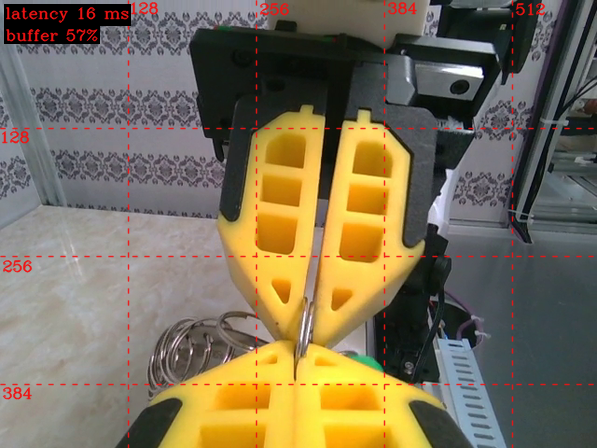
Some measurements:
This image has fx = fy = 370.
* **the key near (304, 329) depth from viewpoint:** 87 millimetres
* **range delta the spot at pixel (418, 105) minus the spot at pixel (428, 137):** 28 millimetres
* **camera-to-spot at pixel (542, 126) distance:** 610 millimetres
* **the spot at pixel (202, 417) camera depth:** 60 millimetres
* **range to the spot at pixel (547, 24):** 568 millimetres
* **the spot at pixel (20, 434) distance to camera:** 356 millimetres
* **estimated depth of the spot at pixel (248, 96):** 109 millimetres
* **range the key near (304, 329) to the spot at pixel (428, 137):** 63 millimetres
